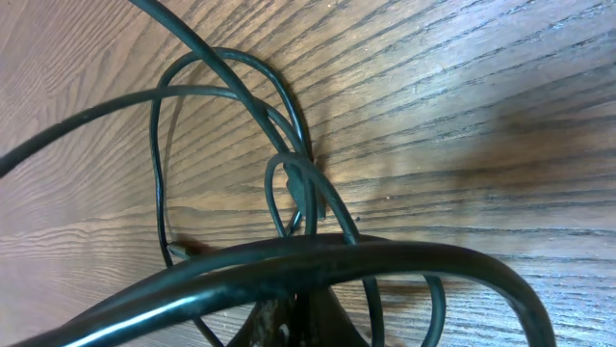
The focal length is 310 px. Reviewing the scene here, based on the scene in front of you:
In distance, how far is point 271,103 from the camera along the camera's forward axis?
15.4 cm

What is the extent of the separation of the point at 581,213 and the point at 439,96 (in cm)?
5.7

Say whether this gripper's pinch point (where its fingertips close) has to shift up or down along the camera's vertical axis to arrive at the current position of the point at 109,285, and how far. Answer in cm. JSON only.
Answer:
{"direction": "down", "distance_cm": 8.2}

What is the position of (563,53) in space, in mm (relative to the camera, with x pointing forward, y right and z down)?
(91, 76, -35)

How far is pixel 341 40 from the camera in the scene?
0.128 metres

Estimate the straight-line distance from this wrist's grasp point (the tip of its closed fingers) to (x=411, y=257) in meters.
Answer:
0.040

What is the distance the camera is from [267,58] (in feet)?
0.493

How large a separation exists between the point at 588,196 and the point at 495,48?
0.054 metres

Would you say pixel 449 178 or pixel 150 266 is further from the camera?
pixel 150 266

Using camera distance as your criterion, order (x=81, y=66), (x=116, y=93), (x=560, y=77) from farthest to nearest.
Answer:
(x=81, y=66) > (x=116, y=93) > (x=560, y=77)

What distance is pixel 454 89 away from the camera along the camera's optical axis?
109 mm

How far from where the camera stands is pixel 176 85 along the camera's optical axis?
0.181 meters

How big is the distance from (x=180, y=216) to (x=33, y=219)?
34.6cm

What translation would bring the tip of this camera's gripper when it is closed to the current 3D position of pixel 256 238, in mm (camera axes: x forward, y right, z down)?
(85, -28, 4)

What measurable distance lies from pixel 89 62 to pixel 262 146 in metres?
0.188

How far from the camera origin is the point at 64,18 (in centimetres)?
25.6

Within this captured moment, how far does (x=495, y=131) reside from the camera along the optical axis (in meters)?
0.104

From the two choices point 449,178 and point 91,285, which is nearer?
point 449,178

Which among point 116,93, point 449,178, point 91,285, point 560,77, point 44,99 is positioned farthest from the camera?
point 91,285

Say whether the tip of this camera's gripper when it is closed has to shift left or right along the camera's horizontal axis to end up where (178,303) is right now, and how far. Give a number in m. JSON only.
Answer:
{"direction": "left", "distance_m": 0.022}

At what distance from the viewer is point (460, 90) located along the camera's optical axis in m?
0.108

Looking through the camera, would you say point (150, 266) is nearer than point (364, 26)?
No

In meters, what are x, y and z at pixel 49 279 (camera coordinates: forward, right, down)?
(0.433, -0.358, 0.150)

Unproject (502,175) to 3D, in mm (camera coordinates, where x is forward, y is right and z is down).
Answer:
(106, 67, 1)

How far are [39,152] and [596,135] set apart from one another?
46.8 cm

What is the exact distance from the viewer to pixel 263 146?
16.3cm

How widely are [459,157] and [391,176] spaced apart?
27 mm
